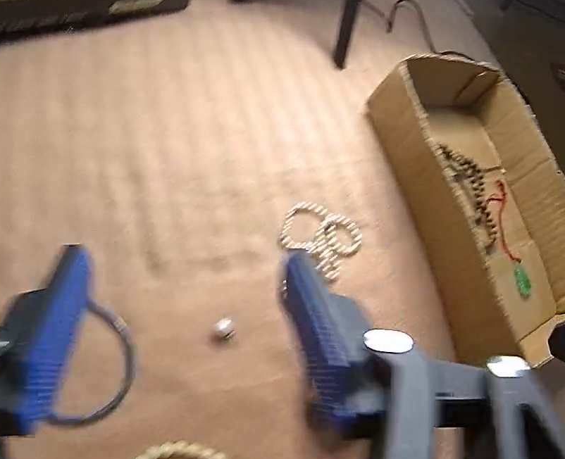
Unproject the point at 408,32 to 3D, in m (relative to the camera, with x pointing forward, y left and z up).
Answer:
(0.475, -0.164, 0.228)

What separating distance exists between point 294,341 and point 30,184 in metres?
0.190

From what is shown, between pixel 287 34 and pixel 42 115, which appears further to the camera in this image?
pixel 287 34

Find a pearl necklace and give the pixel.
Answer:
(319,237)

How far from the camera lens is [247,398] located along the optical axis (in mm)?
241

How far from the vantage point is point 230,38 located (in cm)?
35.2

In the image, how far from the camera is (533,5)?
1.787m

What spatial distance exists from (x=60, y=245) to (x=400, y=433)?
222 millimetres

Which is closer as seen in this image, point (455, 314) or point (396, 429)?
point (396, 429)

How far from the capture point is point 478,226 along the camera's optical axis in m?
0.370

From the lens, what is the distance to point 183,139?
0.953 feet

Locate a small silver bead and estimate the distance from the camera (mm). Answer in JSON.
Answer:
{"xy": [224, 329], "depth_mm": 245}

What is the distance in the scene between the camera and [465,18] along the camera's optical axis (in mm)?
579

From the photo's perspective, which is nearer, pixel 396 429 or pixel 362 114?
pixel 396 429

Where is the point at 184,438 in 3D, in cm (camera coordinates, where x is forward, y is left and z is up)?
(21.7, 4.6, -11.8)

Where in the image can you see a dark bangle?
(111, 371)

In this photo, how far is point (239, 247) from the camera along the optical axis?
0.276m

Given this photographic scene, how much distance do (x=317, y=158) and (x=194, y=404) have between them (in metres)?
0.199

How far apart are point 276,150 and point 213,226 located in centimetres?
8.2

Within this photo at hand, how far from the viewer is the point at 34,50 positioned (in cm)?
26.7
